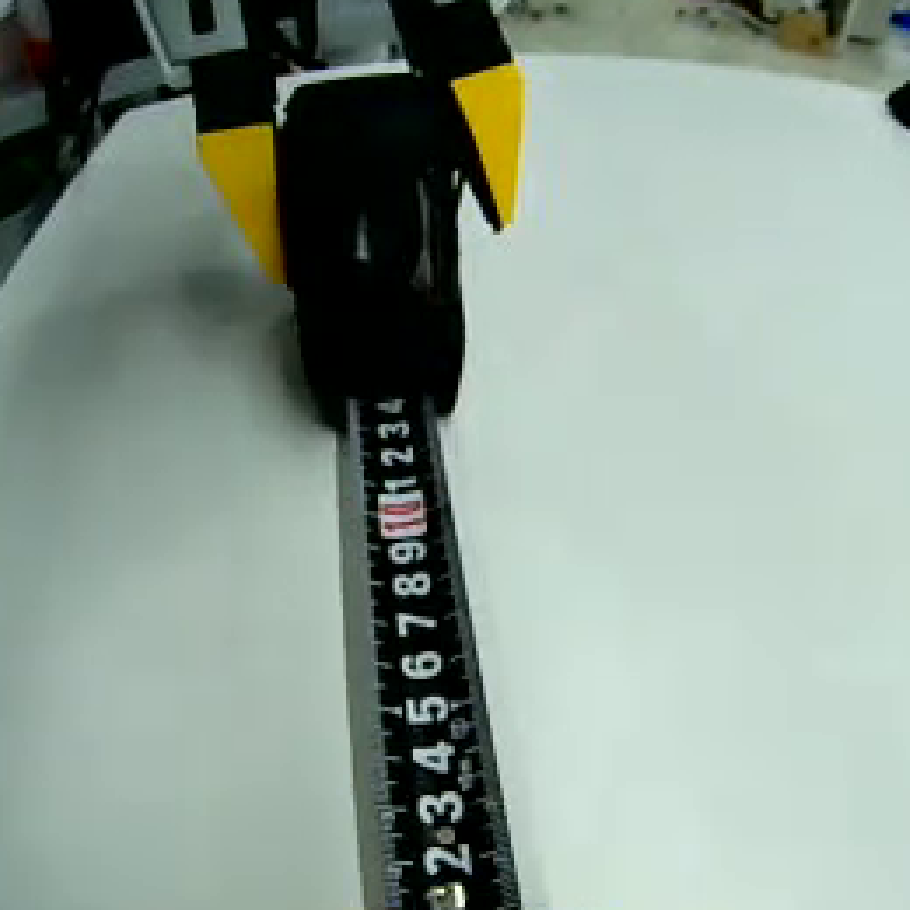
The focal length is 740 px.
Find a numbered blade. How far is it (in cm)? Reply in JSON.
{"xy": [442, 866], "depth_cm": 12.3}
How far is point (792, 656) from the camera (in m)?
0.158
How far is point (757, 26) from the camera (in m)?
3.091
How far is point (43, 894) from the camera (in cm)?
12.6
